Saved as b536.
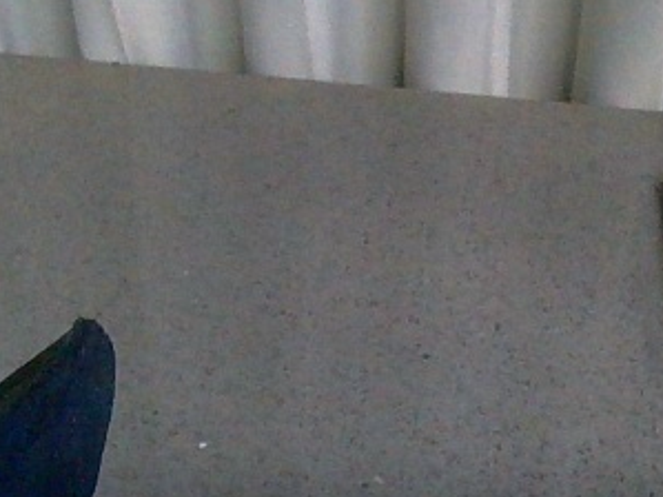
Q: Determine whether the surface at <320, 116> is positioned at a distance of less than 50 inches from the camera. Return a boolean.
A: true
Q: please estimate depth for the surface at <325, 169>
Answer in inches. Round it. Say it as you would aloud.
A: twenty-four inches
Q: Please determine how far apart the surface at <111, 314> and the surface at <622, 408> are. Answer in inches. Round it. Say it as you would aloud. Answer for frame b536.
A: ten inches
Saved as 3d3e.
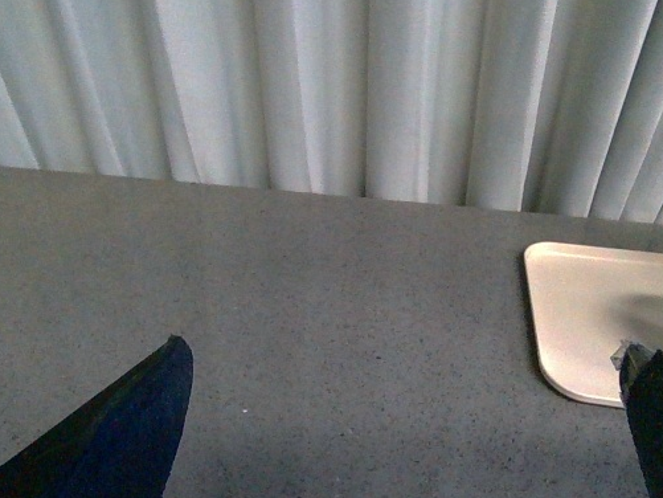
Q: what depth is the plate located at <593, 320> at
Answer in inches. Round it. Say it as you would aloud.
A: nineteen inches
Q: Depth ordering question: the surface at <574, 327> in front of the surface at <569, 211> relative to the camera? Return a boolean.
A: true
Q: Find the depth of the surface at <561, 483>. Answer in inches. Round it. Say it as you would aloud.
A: thirteen inches
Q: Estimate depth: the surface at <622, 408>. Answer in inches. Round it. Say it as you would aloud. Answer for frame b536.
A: sixteen inches
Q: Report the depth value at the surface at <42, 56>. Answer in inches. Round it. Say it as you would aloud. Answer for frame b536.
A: thirty inches
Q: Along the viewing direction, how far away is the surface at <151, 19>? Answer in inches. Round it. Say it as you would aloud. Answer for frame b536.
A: twenty-eight inches
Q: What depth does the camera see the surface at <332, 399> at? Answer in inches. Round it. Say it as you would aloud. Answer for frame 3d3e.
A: sixteen inches
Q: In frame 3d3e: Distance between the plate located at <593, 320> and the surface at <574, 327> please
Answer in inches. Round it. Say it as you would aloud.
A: one inch
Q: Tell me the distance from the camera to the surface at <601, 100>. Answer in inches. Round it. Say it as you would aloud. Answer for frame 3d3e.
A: twenty-two inches
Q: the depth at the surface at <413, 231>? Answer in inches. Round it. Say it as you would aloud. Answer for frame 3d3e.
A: twenty-five inches
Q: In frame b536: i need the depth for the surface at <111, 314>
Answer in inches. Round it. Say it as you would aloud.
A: nineteen inches
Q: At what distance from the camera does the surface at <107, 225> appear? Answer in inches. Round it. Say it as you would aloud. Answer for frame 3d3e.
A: twenty-five inches
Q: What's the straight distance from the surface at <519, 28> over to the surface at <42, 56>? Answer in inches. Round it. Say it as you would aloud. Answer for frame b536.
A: sixteen inches
